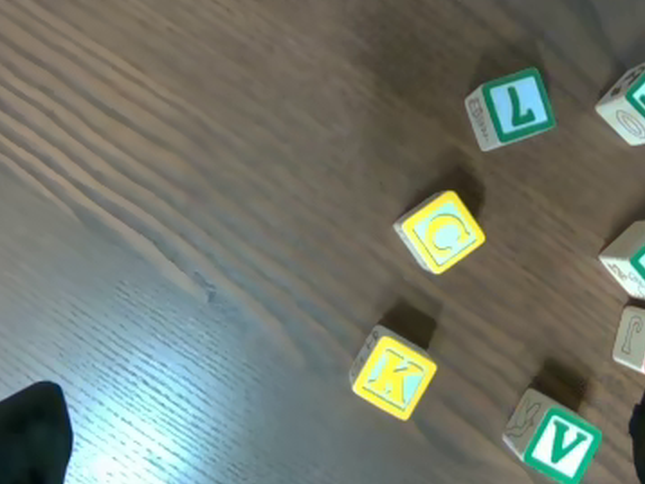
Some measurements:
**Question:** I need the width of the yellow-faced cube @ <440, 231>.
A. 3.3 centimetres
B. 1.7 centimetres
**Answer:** A.

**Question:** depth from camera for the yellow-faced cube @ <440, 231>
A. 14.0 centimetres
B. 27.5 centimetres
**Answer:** B.

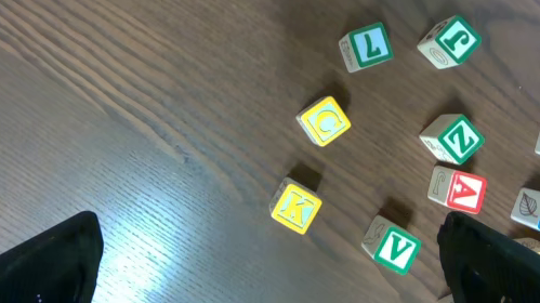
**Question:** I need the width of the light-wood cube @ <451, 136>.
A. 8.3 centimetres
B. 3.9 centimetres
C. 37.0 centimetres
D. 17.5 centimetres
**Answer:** B.

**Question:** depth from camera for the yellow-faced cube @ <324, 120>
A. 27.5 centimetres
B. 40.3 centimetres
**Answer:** A.

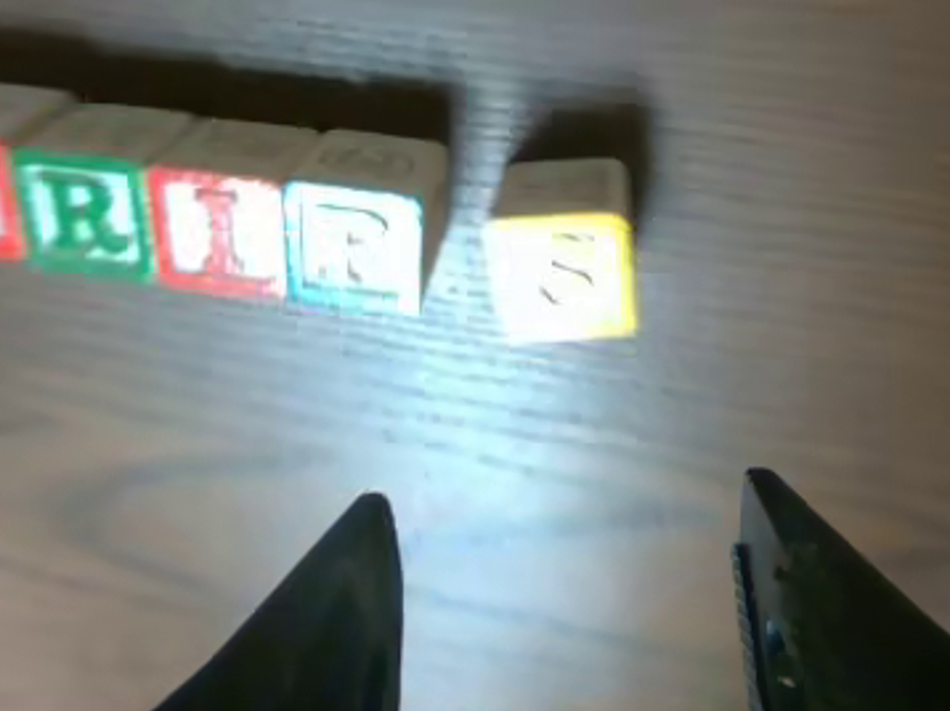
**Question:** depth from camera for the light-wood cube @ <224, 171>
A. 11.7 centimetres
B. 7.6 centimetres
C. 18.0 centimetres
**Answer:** C.

